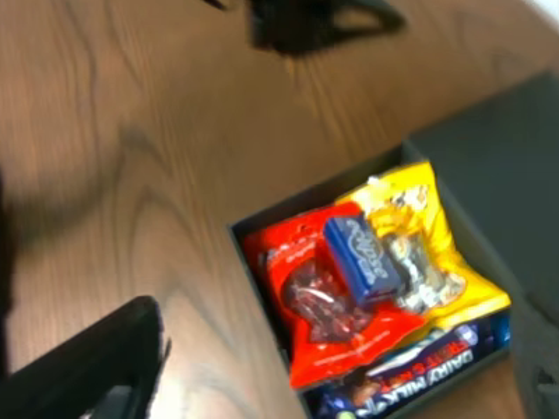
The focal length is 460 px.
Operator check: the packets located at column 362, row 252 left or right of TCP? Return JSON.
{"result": "right"}

